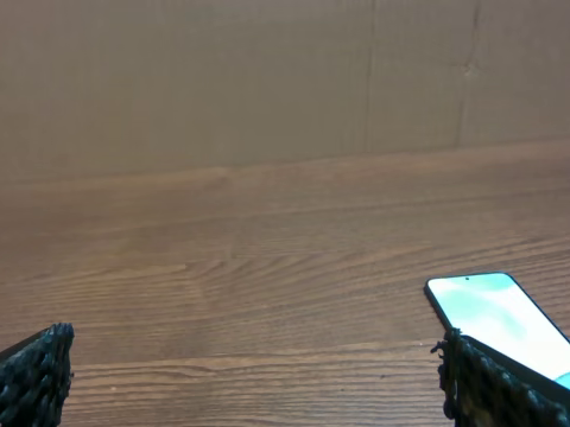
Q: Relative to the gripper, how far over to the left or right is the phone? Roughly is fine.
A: 18 cm to the right
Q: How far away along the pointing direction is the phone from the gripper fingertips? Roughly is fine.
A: Roughly 17 cm
